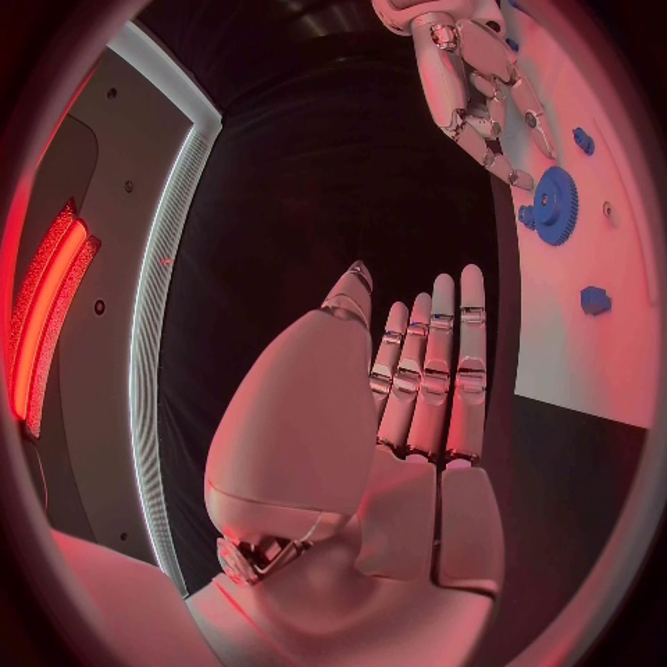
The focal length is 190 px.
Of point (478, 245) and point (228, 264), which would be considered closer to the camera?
point (478, 245)

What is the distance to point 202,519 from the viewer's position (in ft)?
2.112

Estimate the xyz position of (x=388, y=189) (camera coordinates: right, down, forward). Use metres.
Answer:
(0.180, -0.403, 0.572)

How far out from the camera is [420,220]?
54.4 cm

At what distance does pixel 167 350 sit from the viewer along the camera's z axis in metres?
0.804

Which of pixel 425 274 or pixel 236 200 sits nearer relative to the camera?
pixel 425 274

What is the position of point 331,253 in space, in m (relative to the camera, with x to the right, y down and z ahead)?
(-0.017, -0.215, 0.608)

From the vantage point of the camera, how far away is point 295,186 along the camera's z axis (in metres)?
0.671

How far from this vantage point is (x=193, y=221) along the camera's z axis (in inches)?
32.93

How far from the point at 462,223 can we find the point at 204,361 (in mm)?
1103

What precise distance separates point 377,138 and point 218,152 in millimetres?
1014

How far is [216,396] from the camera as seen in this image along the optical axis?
26.57 inches

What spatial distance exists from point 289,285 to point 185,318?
0.619 m

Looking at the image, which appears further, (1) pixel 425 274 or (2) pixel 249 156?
(2) pixel 249 156

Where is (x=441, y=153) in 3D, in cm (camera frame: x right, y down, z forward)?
(41.1, -57.1, 54.6)

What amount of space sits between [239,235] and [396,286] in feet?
2.189

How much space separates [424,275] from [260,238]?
2.025ft

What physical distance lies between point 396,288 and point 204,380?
815 mm

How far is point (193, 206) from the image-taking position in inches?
33.78

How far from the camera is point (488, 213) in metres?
0.523

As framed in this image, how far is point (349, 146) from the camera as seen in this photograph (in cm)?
62.9
